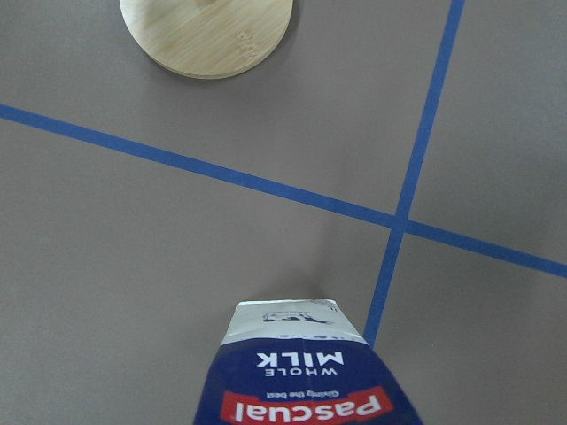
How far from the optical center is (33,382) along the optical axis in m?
0.302

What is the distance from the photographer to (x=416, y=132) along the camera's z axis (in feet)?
1.046

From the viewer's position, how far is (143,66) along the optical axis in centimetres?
31.2

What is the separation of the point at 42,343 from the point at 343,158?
26.3 cm

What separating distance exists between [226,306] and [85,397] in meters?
0.123

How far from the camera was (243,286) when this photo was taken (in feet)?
1.016

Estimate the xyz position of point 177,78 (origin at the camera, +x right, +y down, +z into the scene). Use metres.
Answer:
(-0.081, -0.104, 0.313)

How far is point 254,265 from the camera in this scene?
1.019ft

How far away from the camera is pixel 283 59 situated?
31.7 centimetres

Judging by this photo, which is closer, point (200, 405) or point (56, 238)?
point (200, 405)

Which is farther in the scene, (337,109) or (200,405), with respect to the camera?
(337,109)

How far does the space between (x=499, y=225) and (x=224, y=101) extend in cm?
23.2

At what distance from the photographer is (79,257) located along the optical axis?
0.306 m

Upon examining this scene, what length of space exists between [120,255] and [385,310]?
0.670 feet

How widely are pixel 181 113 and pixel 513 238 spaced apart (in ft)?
0.896

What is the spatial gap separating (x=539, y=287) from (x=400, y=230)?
11.8cm

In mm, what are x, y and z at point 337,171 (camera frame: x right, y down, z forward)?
(41, -33, 315)

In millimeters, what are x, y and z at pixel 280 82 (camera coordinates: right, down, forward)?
(-3, -101, 316)

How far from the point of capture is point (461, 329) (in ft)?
1.035

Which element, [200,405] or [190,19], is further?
[190,19]

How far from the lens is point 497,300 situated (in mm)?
317
